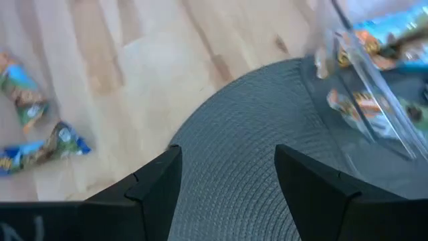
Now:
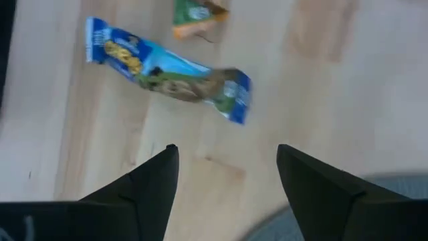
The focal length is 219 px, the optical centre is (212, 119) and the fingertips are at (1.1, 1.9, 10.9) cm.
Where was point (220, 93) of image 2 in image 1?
[60, 141]
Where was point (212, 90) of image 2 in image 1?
[53, 143]
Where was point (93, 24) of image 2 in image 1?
out of view
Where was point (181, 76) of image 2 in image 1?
[35, 149]
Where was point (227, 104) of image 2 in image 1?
[72, 144]
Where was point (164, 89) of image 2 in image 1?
[28, 162]
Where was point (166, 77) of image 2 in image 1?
[27, 156]
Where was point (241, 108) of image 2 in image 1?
[79, 140]
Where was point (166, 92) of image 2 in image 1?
[32, 164]
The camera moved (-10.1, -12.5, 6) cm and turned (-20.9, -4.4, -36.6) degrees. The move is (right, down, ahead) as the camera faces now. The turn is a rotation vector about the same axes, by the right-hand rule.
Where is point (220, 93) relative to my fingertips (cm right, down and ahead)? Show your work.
In image 1: (60, 141)
Lens distortion: small
With the camera's turn undone = (60, 141) rotated by (20.9, 4.4, 36.6) degrees = (111, -32)
Shift in y = -32 − 93 = -125 px
Pixels from centre = -32 − 119 = -151 px
Depth = (focal length × move down − pixels from centre × move ahead) ÷ shift = (219 × (-12.5) − (-151) × 6) ÷ (-125) = (-2737.5 − (-906)) ÷ (-125) = -1831.5 ÷ (-125) = 14.7 cm
Right of the camera = (x − centre x) × depth ÷ focal length = (220 − 212) × 14.7 ÷ 219 = 0.5 cm
Down from the camera = (y − centre y) × depth ÷ focal length = (93 − 119) × 14.7 ÷ 219 = -1.7 cm
Offset = (right, down, depth) − fingertips = (0.5, -1.7, 14.7) − (1.1, 1.9, 10.9) = (-0.6, -3.6, 3.8) cm
Between the fingers? no
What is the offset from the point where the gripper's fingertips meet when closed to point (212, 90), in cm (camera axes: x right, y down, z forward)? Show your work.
In image 1: (53, 143)
Lens distortion: small
With the camera's turn undone = (53, 143) rotated by (20.9, 4.4, 36.6) degrees = (104, -34)
Shift in y = -34 − 90 = -124 px
Pixels from centre = -34 − 119 = -153 px
Depth = (focal length × move down − pixels from centre × move ahead) ÷ shift = (219 × (-12.5) − (-153) × 6) ÷ (-124) = (-2737.5 − (-918)) ÷ (-124) = -1819.5 ÷ (-124) = 14.7 cm
Right of the camera = (x − centre x) × depth ÷ focal length = (212 − 212) × 14.7 ÷ 219 = 0.0 cm
Down from the camera = (y − centre y) × depth ÷ focal length = (90 − 119) × 14.7 ÷ 219 = -1.9 cm
Offset = (right, down, depth) − fingertips = (0.0, -1.9, 14.7) − (1.1, 1.9, 10.9) = (-1.1, -3.8, 3.8) cm
Between the fingers? no
